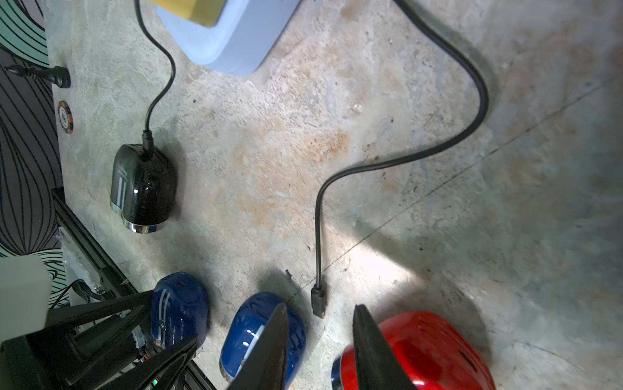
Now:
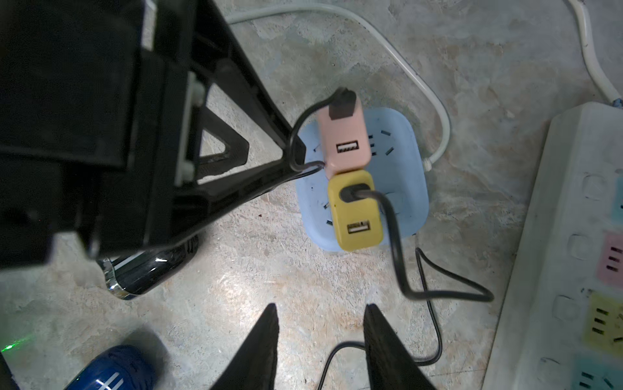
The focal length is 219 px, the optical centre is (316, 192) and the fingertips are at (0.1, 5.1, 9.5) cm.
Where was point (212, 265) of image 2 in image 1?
[191, 178]
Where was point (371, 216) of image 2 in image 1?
out of view
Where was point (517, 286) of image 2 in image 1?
out of view
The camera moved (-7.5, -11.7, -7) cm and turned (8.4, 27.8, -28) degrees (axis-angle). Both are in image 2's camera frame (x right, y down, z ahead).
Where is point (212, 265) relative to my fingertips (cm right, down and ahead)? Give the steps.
In image 1: (191, 178)
Lens distortion: small
Without the rotation = (191, 178) rotated by (-8.4, -27.8, 28) degrees = (18, 88)
Disparity in x = 18 - 212 = -194 px
Pixels from centre = 18 - 316 = -298 px
Depth = (focal length × move right - pixels from centre × move ahead) / disparity = (219 × (-7.5) - (-298) × (-7)) / (-194) = (-1642.5 - 2086) / (-194) = -3728.5 / (-194) = 19.2 cm
Right of the camera ≈ -9.2 cm
Down from the camera ≈ 6.0 cm
Offset = (right, down, depth) - fingertips = (-9.2, 6.0, 19.2) - (0.1, 5.1, 9.5) = (-9.3, 0.9, 9.7) cm
Between the fingers? no
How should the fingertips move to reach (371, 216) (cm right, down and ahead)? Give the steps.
In image 1: out of view, so can't triangulate
Estimated depth ≈ 11.9 cm
Right of the camera = (x - centre x) × depth / focal length = (371 - 316) × 11.9 / 219 = 3.0 cm
Down from the camera = (y - centre y) × depth / focal length = (216 - 192) × 11.9 / 219 = 1.3 cm
Offset = (right, down, depth) - fingertips = (3.0, 1.3, 11.9) - (0.1, 5.1, 9.5) = (2.9, -3.8, 2.4) cm
Between the fingers? no
